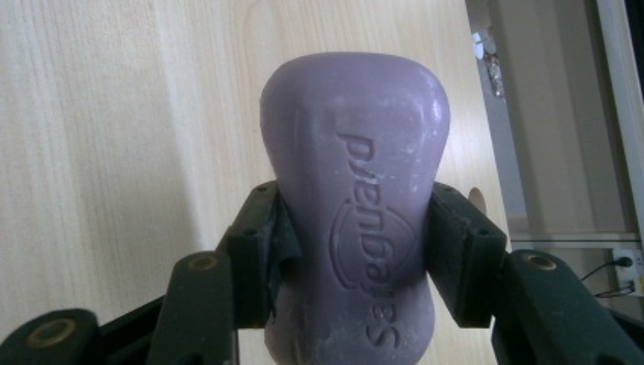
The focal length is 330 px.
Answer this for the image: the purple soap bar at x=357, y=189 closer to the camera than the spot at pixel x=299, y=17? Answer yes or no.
yes
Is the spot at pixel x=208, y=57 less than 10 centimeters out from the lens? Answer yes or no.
no
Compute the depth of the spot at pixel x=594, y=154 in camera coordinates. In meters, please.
roughly 1.168 meters
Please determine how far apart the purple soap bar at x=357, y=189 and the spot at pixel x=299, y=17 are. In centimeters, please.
roughly 20.0 centimeters
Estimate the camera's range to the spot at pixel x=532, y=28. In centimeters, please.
roughly 137.2 centimeters
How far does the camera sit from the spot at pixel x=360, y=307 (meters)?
roughly 0.075 meters
